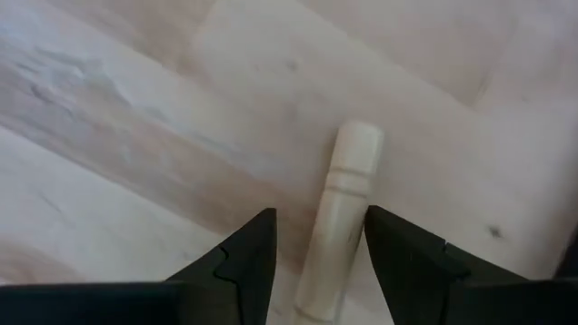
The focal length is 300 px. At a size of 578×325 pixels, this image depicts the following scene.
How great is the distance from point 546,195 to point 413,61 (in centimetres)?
7.8

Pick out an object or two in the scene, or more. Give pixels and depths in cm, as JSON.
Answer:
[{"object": "pale wooden handle", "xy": [343, 212], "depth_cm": 9.9}]

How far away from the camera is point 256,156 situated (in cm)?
10.7

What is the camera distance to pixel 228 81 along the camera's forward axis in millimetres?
107

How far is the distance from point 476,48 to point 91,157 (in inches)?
5.93

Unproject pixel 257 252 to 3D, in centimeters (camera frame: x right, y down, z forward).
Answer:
(-0.8, 2.3, 7.3)

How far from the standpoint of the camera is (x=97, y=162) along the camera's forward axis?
10.2 centimetres

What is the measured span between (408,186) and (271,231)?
5.8 centimetres

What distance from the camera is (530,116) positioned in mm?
117

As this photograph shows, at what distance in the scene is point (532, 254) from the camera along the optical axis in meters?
0.12

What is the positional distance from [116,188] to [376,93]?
100mm

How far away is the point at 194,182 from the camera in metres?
0.10

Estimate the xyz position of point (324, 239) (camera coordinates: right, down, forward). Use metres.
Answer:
(0.012, 0.026, 0.099)

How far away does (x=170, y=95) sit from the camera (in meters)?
0.10

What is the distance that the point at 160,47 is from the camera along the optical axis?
10.4 centimetres
